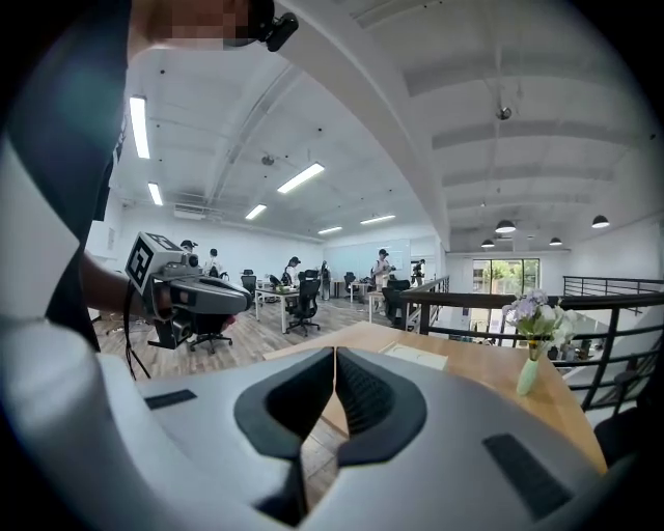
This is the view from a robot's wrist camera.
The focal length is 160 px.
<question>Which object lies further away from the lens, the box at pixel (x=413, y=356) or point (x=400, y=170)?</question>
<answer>point (x=400, y=170)</answer>
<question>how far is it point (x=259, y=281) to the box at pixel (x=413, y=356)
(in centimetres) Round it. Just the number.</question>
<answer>584</answer>
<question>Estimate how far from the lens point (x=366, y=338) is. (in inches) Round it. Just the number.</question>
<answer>35</answer>
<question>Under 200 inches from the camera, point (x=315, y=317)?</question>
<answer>yes</answer>
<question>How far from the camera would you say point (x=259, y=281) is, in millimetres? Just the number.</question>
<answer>5501</answer>
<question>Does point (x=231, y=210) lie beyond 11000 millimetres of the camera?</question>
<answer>no</answer>
